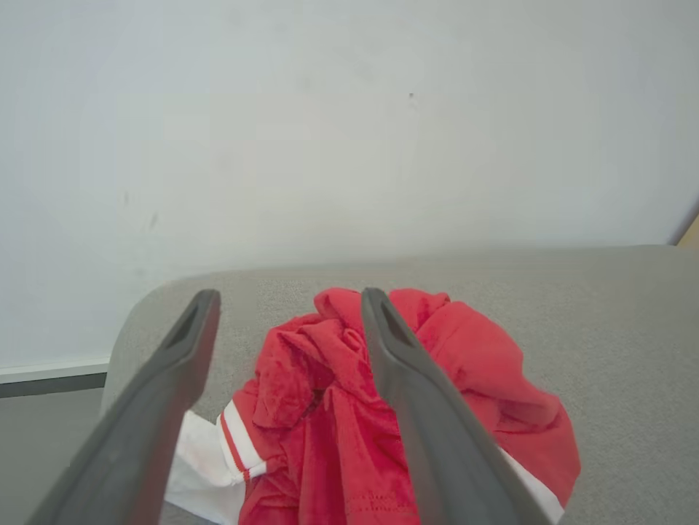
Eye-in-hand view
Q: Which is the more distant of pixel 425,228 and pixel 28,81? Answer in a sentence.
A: In this photo, of pixel 425,228 and pixel 28,81, the more distant one is pixel 425,228.
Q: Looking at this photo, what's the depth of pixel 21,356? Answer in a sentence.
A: Pixel 21,356 sits 20.7 in from the camera.
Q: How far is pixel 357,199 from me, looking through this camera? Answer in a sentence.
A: The camera's distance to pixel 357,199 comes out to 22.5 in.
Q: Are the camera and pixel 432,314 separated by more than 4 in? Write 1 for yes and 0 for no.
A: 1
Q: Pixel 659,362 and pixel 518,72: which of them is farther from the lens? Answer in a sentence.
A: Seen from the camera, of pixel 659,362 and pixel 518,72 the further one is pixel 518,72.
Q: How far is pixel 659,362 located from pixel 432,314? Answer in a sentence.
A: Measured in 3D, the distance from pixel 659,362 to pixel 432,314 is 10.9 in.
